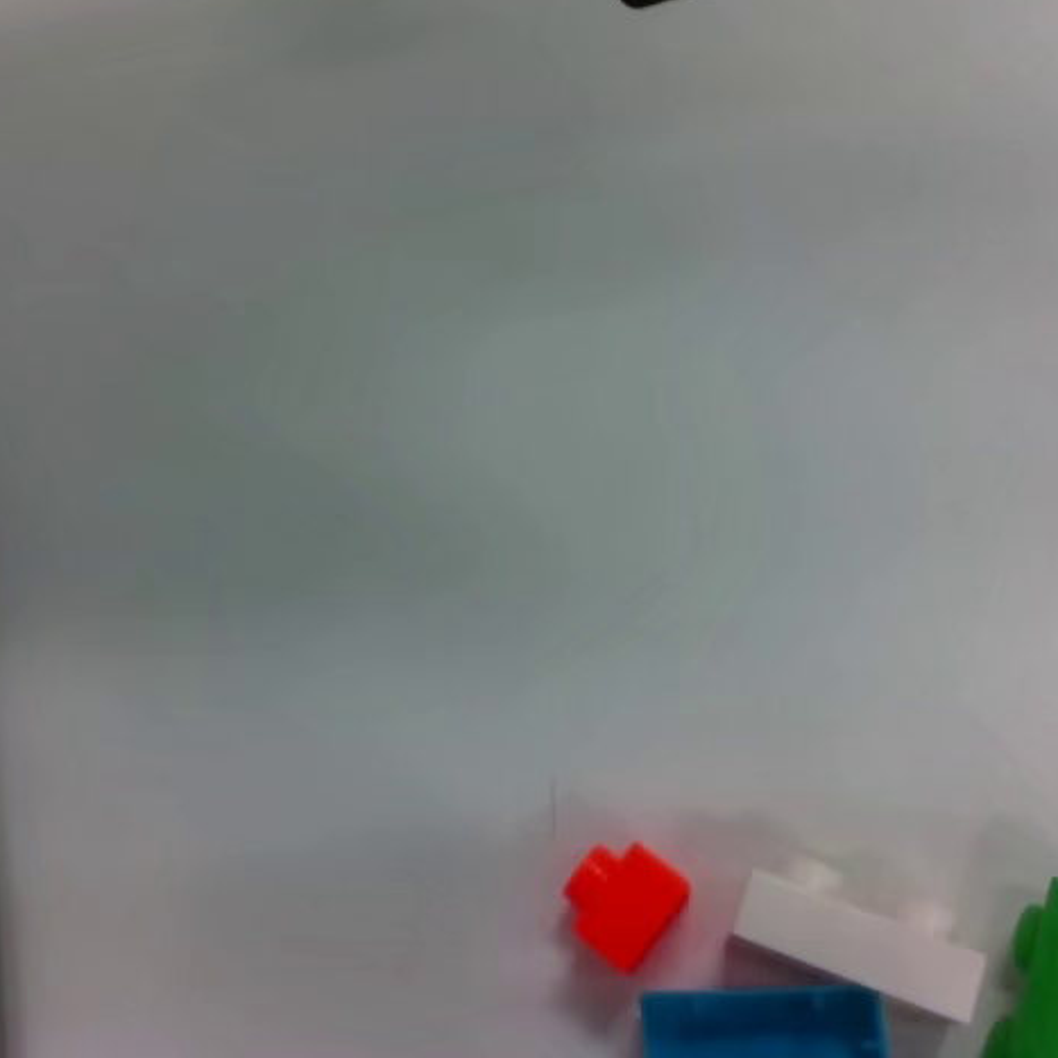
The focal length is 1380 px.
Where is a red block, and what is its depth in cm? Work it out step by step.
Pixel: (628, 898)
Edge pixels: (587, 943), (653, 857)
Apparent size = sqrt((653 - 587)**2 + (943 - 857)**2) = 108 px
Real size ~ 1.5 cm
Distance = focal length * real size / apparent size = 1380 * 1.5 / 108 = 19.2 cm
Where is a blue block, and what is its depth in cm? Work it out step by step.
Pixel: (809, 1022)
Edge pixels: (644, 1021), (882, 1021)
Apparent size = 882 - 644 = 238 px
Real size ~ 3.1 cm
Distance = focal length * real size / apparent size = 1380 * 3.1 / 238 = 18.0 cm
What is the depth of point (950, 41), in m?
0.23
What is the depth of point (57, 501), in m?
0.24
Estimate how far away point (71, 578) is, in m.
0.24
